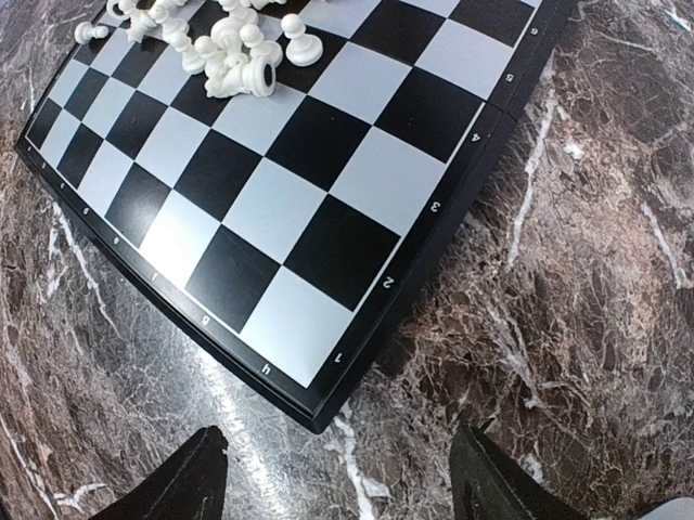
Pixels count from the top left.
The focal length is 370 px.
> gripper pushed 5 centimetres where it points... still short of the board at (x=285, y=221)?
Yep
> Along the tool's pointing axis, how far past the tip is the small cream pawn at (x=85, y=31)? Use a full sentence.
Measured along the approach axis, the fingertips are short of the small cream pawn at (x=85, y=31) by 178 millimetres.
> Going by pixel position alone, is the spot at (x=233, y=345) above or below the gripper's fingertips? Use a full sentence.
In the picture, the spot at (x=233, y=345) is above the gripper's fingertips.
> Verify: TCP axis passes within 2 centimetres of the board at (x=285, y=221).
Nope
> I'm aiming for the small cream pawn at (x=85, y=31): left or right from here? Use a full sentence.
To grasp the small cream pawn at (x=85, y=31), the jaws have to slide left.
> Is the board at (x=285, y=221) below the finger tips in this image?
Nope.
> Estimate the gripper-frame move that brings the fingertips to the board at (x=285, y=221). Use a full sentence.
In the tool frame, the offset from the fingertips to the board at (x=285, y=221) is 21 millimetres to the left, 39 millimetres up and 75 millimetres forward.
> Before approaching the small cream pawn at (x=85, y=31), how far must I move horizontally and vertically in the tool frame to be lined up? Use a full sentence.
To center the small cream pawn at (x=85, y=31) on the tool axis, the gripper moves 181 millimetres to the left and 154 millimetres up.
